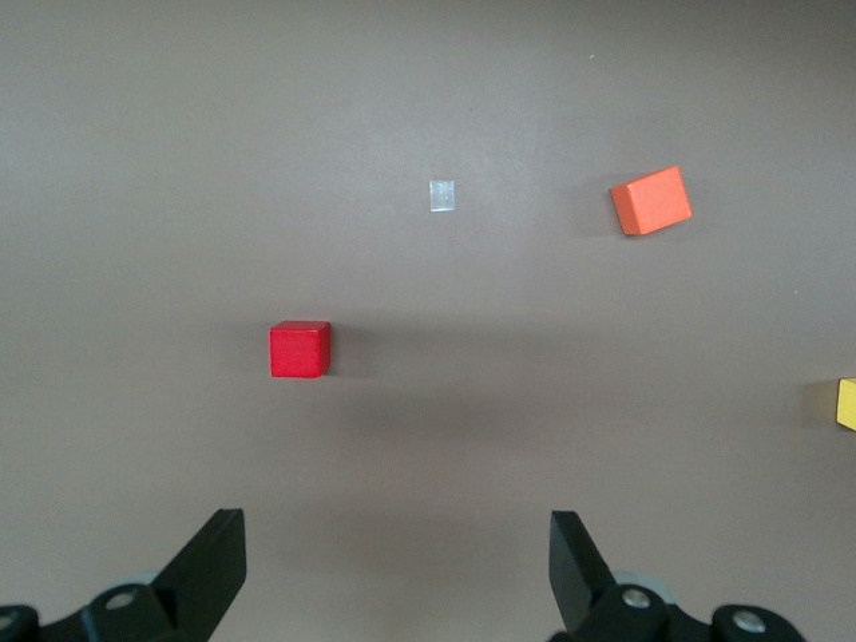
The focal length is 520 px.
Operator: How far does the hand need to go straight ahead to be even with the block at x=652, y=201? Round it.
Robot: 13 inches
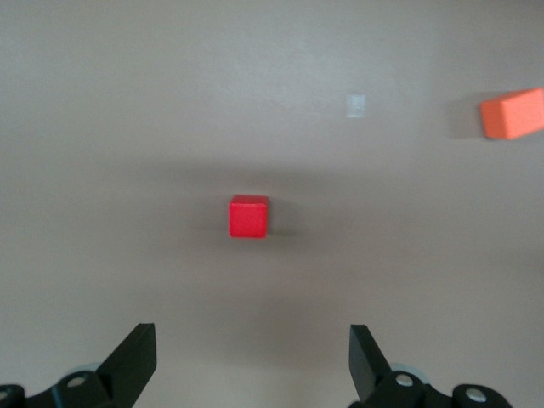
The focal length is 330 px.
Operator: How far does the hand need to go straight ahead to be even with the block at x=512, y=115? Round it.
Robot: 10 inches
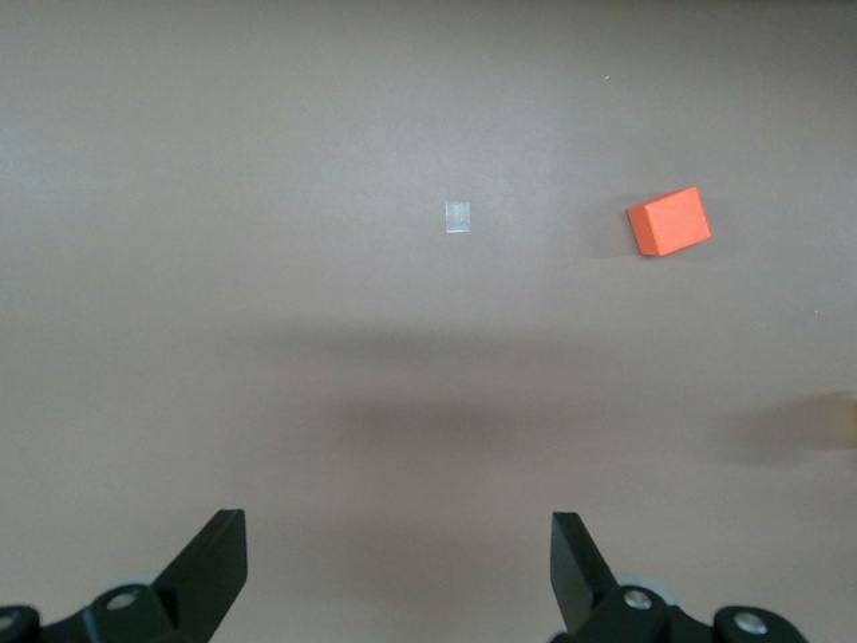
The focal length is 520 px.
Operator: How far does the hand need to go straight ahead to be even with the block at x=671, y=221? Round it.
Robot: 12 inches
